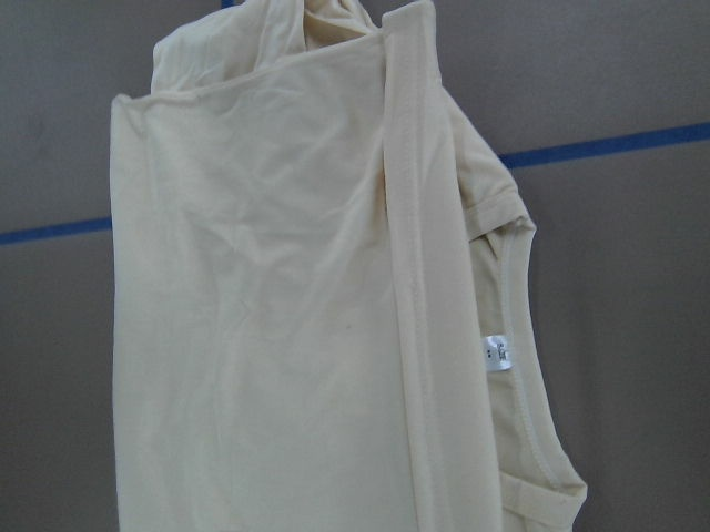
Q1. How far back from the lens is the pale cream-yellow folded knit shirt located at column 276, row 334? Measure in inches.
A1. About 13.0 inches

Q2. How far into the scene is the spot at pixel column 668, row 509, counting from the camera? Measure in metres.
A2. About 0.274 metres

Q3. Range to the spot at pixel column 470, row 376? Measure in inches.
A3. About 11.4 inches

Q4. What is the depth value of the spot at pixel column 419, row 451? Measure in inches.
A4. About 11.5 inches

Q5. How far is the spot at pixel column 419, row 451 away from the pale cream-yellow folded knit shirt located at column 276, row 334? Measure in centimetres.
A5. About 11.3 centimetres

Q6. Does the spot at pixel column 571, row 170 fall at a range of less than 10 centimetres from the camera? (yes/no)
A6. No

